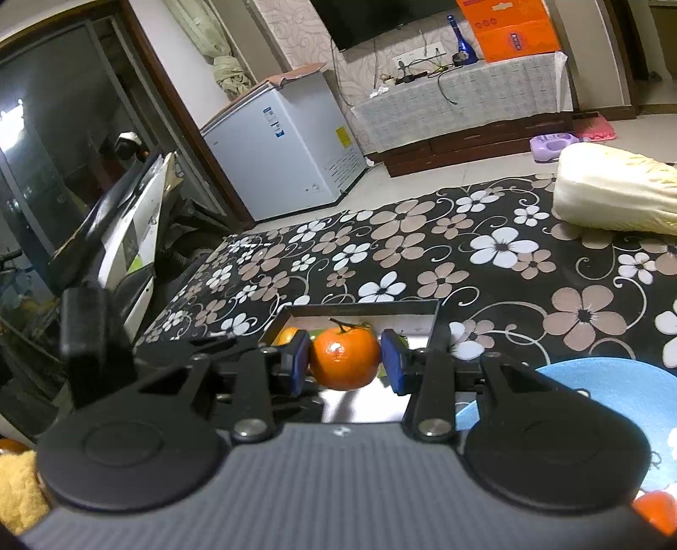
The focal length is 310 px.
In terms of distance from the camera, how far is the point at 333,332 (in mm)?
134

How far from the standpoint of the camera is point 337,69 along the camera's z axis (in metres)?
1.936

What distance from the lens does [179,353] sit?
0.203 metres

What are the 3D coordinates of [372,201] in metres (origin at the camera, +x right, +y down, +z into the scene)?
(0.162, -0.339, 1.782)

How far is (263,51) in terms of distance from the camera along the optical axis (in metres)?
1.971

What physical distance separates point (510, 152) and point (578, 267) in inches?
58.45

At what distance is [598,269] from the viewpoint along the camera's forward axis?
8.60 inches

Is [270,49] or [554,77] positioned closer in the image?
[554,77]

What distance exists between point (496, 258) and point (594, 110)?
191.5 centimetres

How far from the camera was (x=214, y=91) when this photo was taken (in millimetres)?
2121

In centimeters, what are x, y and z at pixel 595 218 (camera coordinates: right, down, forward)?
(24.7, -4.1, 23.4)

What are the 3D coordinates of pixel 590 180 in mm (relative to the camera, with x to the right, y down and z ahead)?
(227, -74, 217)

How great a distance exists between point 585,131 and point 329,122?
159.3 centimetres

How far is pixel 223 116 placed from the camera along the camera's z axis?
5.984 feet

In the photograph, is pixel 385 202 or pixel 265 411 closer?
pixel 265 411

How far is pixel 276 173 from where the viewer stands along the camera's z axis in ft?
6.514

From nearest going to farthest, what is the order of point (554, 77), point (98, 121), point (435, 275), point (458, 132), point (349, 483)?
point (349, 483)
point (435, 275)
point (554, 77)
point (458, 132)
point (98, 121)

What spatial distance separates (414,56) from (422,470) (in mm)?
2150

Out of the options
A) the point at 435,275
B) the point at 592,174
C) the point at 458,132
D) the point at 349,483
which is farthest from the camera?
the point at 458,132

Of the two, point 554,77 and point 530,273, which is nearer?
point 530,273

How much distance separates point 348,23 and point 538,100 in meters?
1.275

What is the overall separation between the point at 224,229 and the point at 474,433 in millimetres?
1550

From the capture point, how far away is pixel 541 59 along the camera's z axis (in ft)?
3.362
